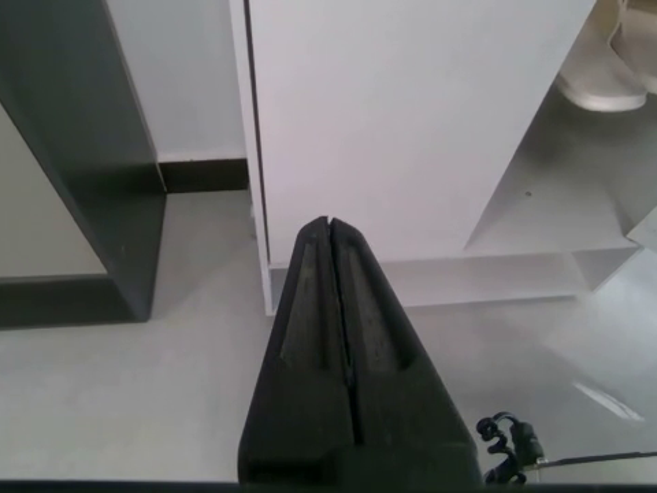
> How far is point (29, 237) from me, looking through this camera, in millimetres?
436 mm
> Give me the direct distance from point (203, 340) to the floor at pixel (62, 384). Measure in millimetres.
191 mm
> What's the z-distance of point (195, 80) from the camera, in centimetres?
61.1 cm
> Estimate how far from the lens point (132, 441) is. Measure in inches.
21.1 in
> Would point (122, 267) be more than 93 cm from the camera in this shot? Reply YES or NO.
NO
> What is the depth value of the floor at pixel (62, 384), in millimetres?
566 mm
